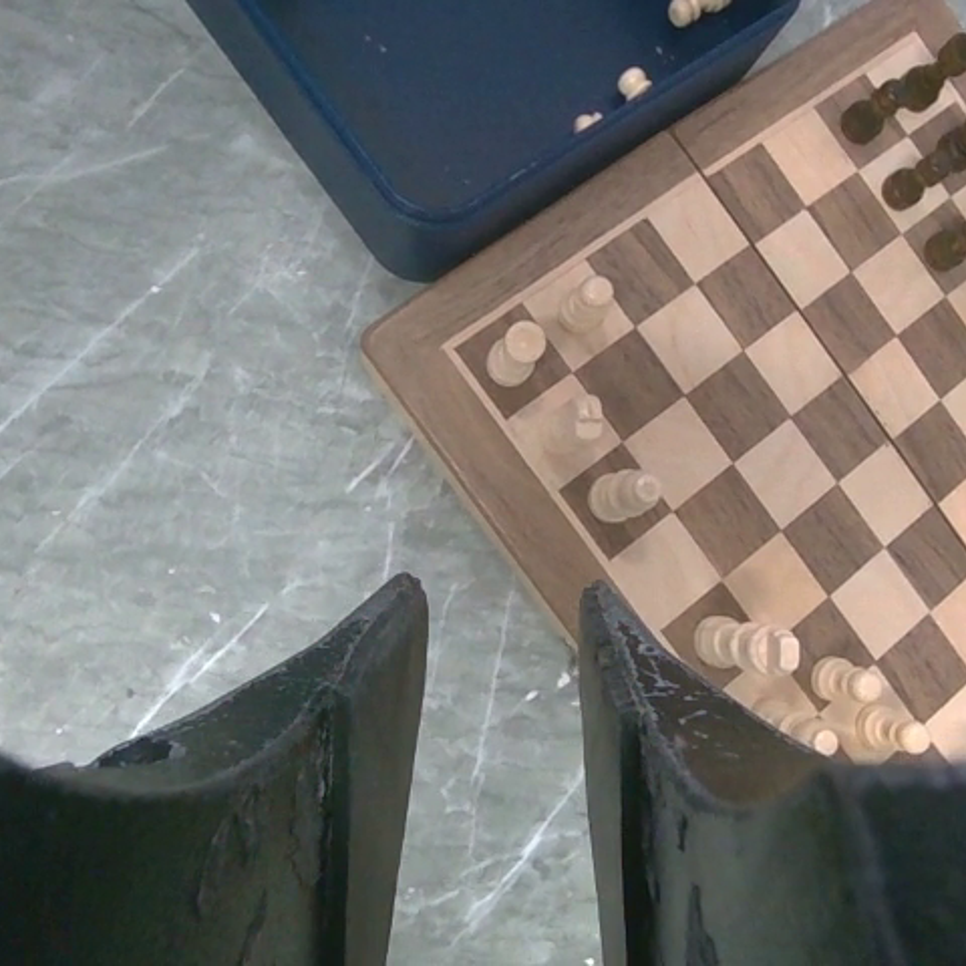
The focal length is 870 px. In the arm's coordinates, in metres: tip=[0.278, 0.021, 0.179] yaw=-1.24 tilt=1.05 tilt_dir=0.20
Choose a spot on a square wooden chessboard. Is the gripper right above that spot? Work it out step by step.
Square wooden chessboard: pixel (880, 518)
Spot straight below the gripper: (416, 603)
Gap right in the picture ≈ 0.172 m
Gap up in the picture ≈ 0.033 m
Picture right, in the arm's axes = (cos(yaw), sin(yaw)) = (cos(-1.24), sin(-1.24)) = (0.325, -0.946)
Picture up, in the arm's axes = (-sin(yaw), cos(yaw)) = (0.946, 0.325)
Move = gap right * picture right + gap up * picture up = 0.172 * (0.325, -0.946) + 0.033 * (0.946, 0.325) = (0.087, -0.152) m
Target = tip + move = (0.278, 0.021) + (0.087, -0.152) = (0.365, -0.131) m
Length of the move = sqrt(0.087^2 + (-0.152)^2) = 0.175 m
Lined up (within 0.02 m)? 0.175 >= 0.02, so no
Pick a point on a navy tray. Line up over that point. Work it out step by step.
Navy tray: pixel (423, 95)
Spot straight below the gripper: (416, 603)
Gap right in the picture ≈ -0.003 m
Gap up in the picture ≈ 0.194 m
Picture right, in the arm's axes = (cos(yaw), sin(yaw)) = (cos(-1.24), sin(-1.24)) = (0.325, -0.946)
Picture up, in the arm's axes = (-sin(yaw), cos(yaw)) = (0.946, 0.325)
Move = gap right * picture right + gap up * picture up = -0.003 * (0.325, -0.946) + 0.194 * (0.946, 0.325) = (0.183, 0.066) m
Target = tip + move = (0.278, 0.021) + (0.183, 0.066) = (0.461, 0.087) m
Length of the move = sqrt(0.183^2 + 0.066^2) = 0.195 m
Already lined up (within 0.02 m)? 0.195 >= 0.02, so no
